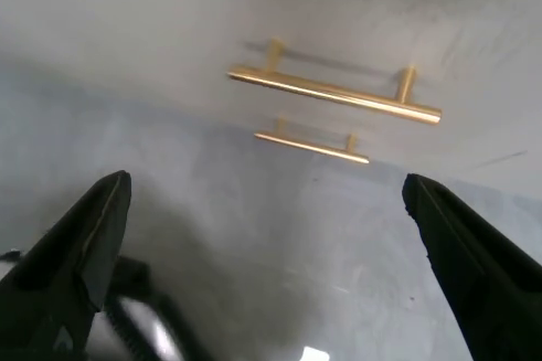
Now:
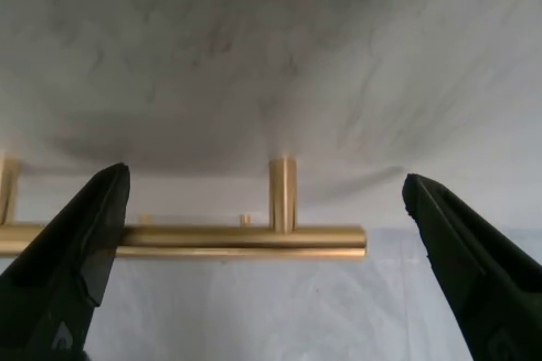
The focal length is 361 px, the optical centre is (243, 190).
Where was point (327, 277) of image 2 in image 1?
[396, 214]
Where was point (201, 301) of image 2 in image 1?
[292, 206]
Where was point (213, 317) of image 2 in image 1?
[298, 219]
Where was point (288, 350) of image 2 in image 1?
[349, 259]
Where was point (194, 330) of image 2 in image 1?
[282, 225]
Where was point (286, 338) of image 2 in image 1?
[350, 250]
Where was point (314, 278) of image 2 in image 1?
[385, 212]
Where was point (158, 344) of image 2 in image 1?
[253, 228]
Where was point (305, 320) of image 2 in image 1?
[368, 241]
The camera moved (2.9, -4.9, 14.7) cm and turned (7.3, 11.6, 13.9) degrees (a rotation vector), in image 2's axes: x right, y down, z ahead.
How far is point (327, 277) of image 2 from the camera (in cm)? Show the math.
Match in image 1: (396, 214)
Lens distortion: small
Without the rotation = (396, 214) rotated by (-7.3, -11.6, -13.9) degrees = (324, 230)
Disparity in y = 230 - 277 = -47 px
Pixels from centre = 230 - 190 = 40 px
Depth = (focal length * move down - pixels from centre * move ahead) / disparity = (361 * (-4.9) - 40 * 14.7) / (-47) = (-1768.9 - 588) / (-47) = -2356.9 / (-47) = 50.1 cm
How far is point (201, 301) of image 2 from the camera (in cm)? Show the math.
Match in image 1: (292, 206)
Lens distortion: small
Without the rotation = (292, 206) rotated by (-7.3, -11.6, -13.9) degrees = (227, 248)
Disparity in y = 248 - 301 = -53 px
Pixels from centre = 248 - 190 = 58 px
Depth = (focal length * move down - pixels from centre * move ahead) / disparity = (361 * (-4.9) - 58 * 14.7) / (-53) = (-1768.9 - 852.6) / (-53) = -2621.5 / (-53) = 49.5 cm
